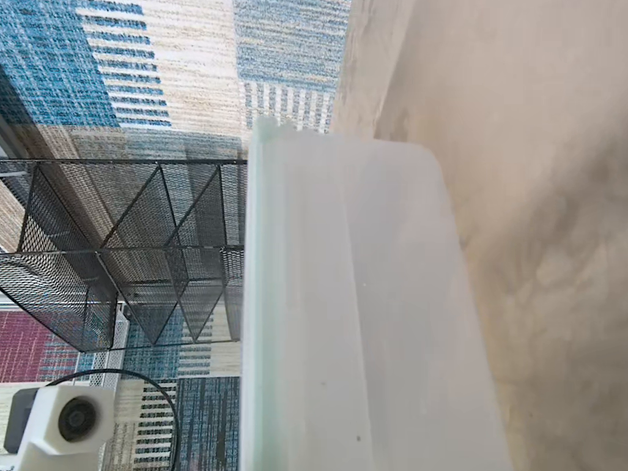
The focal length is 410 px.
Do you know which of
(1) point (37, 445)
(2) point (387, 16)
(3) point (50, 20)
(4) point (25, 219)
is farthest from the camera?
(4) point (25, 219)

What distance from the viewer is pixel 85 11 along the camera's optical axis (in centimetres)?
42.0

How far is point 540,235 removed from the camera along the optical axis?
106 millimetres

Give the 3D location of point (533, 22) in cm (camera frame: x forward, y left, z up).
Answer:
(11.3, -6.0, 5.3)

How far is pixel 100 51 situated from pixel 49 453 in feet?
1.242

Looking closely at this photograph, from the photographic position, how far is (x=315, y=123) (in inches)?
20.84

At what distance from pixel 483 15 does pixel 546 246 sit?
80mm

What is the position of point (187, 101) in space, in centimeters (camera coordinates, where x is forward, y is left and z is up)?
(50.6, 14.5, 14.2)

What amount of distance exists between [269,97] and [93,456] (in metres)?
0.385

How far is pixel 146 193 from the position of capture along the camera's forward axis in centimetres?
52.5

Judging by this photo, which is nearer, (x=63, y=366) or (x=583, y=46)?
(x=583, y=46)

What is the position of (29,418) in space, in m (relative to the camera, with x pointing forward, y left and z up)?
(0.217, 0.147, -0.089)

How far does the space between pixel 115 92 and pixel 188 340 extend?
50.8 cm

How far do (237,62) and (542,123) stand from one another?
0.408 metres

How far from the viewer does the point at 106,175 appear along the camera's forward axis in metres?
0.599

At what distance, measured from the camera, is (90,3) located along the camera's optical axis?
41.4 centimetres

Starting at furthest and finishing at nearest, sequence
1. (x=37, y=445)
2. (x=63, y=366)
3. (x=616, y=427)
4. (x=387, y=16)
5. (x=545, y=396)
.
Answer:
1. (x=63, y=366)
2. (x=387, y=16)
3. (x=37, y=445)
4. (x=545, y=396)
5. (x=616, y=427)

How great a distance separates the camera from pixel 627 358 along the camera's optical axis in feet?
0.252

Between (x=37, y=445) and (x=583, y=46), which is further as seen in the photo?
(x=37, y=445)

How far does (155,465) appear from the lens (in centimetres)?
74.2

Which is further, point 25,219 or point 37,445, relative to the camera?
point 25,219

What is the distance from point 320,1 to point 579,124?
14.41 inches

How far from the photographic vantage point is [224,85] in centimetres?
48.8
